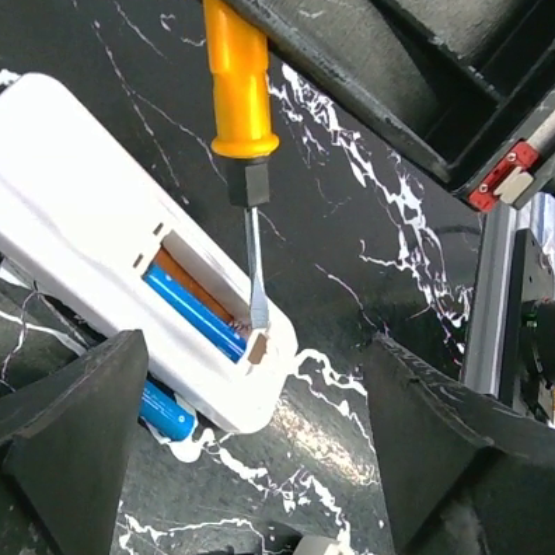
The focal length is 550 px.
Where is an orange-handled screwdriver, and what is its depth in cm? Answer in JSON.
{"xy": [245, 140], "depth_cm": 15.1}
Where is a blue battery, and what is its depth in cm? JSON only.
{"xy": [220, 334], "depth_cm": 17.8}
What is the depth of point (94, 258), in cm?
15.2
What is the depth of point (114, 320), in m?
0.157
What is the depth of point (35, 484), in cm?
7.9
